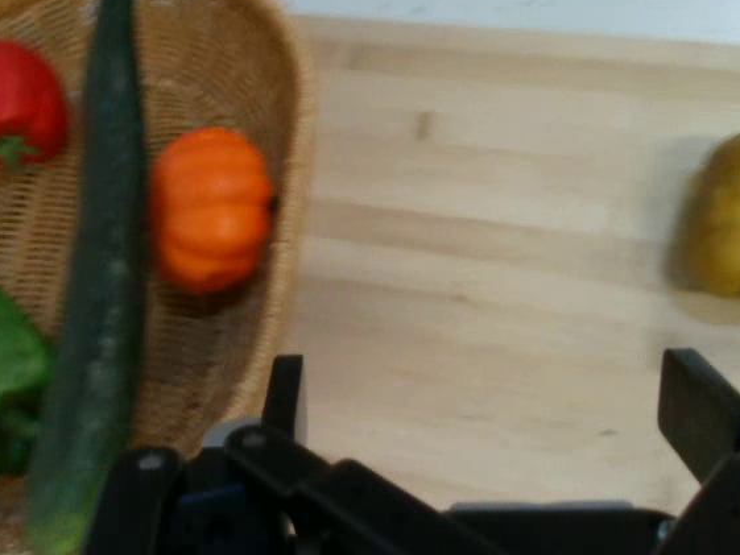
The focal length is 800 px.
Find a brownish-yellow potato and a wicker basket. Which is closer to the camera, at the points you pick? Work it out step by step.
Brownish-yellow potato: at (715, 241), depth ≈ 37.6 cm
Wicker basket: at (222, 57), depth ≈ 49.5 cm
Compare the depths: 37.6 < 49.5
Closer: brownish-yellow potato
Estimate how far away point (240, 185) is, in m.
0.39
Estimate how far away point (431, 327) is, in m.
0.43
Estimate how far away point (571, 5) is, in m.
0.53
